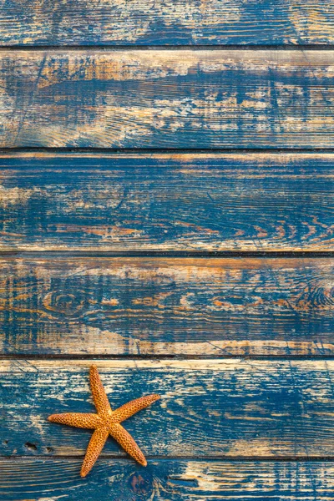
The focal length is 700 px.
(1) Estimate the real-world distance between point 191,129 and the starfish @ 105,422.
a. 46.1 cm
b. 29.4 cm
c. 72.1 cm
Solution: b
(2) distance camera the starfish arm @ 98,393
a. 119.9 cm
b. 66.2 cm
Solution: b
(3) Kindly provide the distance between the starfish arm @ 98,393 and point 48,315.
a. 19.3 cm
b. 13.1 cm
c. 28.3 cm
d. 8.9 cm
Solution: d
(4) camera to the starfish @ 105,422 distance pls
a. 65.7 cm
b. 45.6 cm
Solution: a
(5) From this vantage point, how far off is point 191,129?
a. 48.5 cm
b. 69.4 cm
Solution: b
